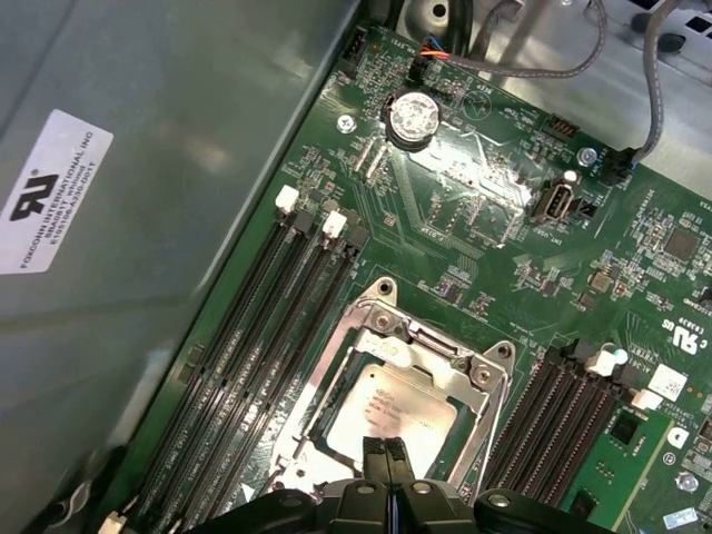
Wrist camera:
Q1. Estimate how far from the lens the cpu cover at pixel (439, 346) is.
A1. 176 millimetres

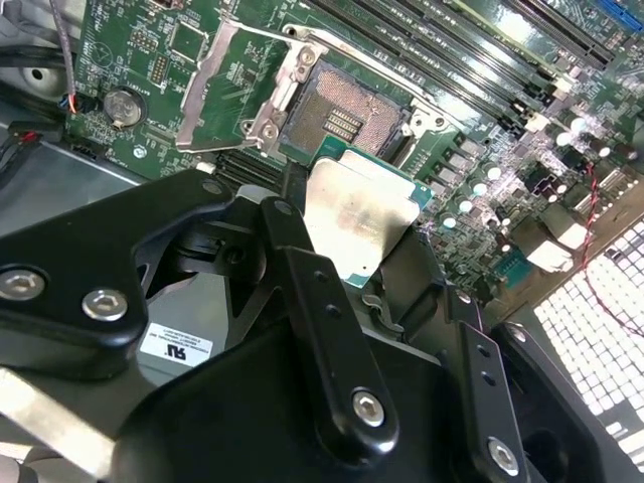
Q2. Estimate how far from the lens point (544, 190) is.
A2. 242 millimetres

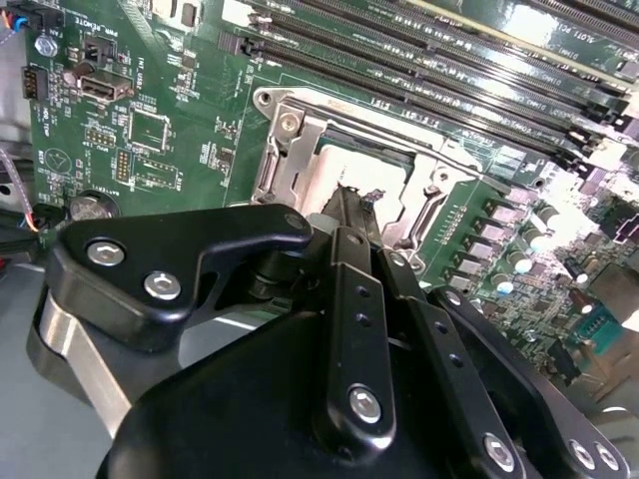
Q3. Estimate how far from the lens point (612, 49) is.
A3. 146 millimetres

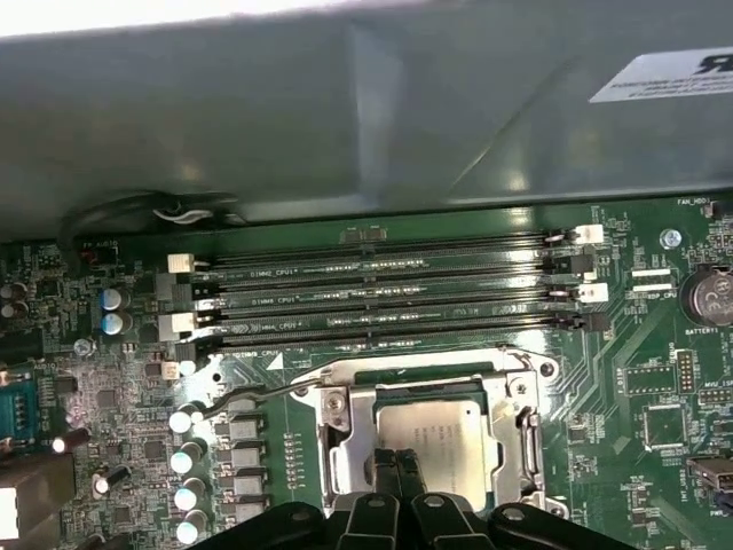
Q4. Estimate how far from the lens point (268, 358) is.
A4. 172 millimetres

